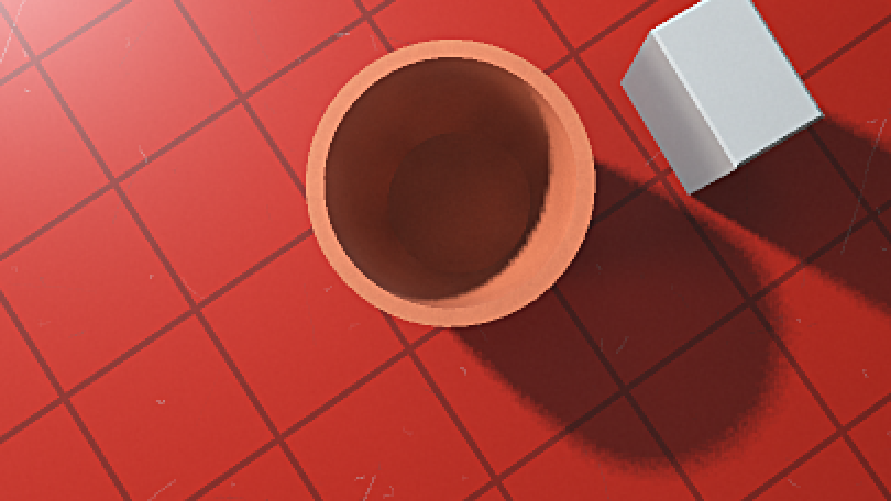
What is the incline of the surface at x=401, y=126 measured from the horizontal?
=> around 75 degrees
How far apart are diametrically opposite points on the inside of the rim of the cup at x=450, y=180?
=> around 0.055 m
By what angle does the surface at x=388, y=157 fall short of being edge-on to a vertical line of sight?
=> around 19 degrees
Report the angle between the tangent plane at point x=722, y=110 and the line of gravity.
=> around 89 degrees
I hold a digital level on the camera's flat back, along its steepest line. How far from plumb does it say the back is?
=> around 86 degrees
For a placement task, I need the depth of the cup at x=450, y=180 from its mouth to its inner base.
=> around 0.052 m
